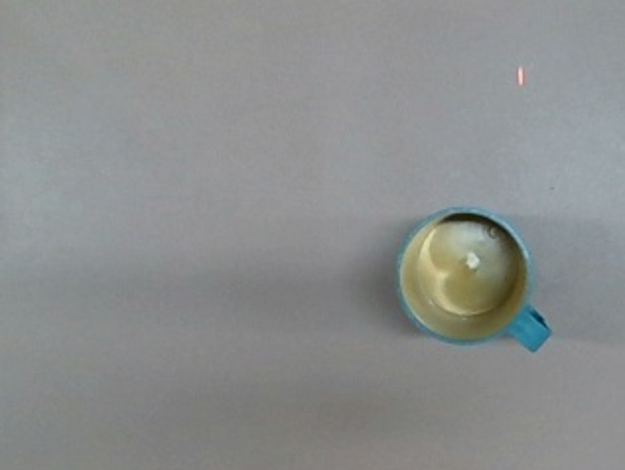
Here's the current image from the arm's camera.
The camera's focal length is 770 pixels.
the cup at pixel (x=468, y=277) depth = 0.537 m
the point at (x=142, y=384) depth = 0.601 m
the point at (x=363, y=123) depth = 0.554 m
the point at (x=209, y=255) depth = 0.585 m
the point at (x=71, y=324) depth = 0.614 m
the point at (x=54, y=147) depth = 0.611 m
